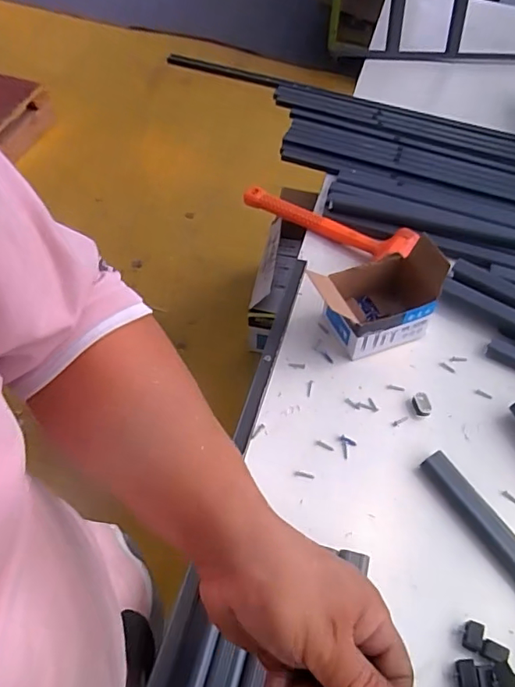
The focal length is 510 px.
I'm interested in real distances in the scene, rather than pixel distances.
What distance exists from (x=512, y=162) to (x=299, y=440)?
0.648 m

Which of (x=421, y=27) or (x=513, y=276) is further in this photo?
(x=421, y=27)

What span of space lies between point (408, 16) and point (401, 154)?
64.0 cm

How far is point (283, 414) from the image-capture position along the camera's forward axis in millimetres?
564

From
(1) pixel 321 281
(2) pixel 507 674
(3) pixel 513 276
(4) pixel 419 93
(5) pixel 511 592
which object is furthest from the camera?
(4) pixel 419 93

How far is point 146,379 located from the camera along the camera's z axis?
0.322 m

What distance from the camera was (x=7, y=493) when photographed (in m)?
0.258

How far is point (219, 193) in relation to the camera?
7.161ft

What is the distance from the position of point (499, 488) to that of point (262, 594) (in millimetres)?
356

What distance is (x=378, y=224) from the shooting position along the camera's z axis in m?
0.724

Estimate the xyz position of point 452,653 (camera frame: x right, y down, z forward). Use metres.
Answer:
(0.169, 0.267, 0.413)

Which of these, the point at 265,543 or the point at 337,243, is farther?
the point at 337,243

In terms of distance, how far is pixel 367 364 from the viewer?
60.4cm

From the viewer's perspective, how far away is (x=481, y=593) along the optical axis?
0.441m

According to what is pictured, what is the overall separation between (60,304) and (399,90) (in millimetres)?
1052

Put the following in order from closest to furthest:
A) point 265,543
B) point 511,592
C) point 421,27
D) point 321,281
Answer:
point 265,543, point 511,592, point 321,281, point 421,27

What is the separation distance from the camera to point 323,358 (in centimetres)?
60.8

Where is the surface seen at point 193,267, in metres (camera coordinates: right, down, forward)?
(-0.244, -0.293, 2.061)

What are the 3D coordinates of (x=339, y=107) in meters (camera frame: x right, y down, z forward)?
(0.147, -0.410, 0.913)

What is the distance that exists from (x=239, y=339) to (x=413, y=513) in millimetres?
1308

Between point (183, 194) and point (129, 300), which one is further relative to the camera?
point (183, 194)

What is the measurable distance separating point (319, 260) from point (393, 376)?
0.685ft

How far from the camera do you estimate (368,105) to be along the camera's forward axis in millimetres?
939
